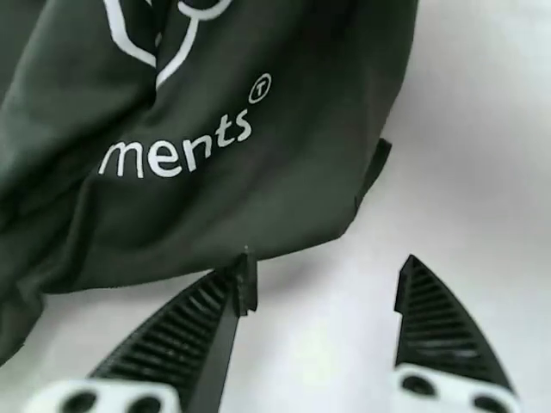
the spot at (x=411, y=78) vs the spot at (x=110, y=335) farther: The spot at (x=110, y=335).
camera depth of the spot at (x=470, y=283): 157 mm.
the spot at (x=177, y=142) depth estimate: 142 mm.
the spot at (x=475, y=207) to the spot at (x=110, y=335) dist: 171 mm.
